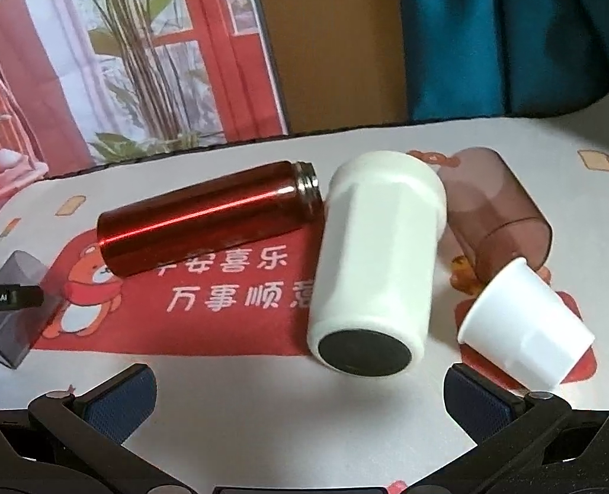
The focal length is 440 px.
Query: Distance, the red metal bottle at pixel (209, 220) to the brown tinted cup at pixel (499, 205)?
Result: 23.3 cm
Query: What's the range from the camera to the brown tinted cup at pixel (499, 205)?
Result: 28.6 cm
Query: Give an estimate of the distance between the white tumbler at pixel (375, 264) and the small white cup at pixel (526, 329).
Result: 9.3 cm
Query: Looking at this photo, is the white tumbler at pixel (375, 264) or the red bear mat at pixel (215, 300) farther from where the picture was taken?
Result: the red bear mat
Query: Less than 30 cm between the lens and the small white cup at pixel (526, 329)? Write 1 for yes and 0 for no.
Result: 1
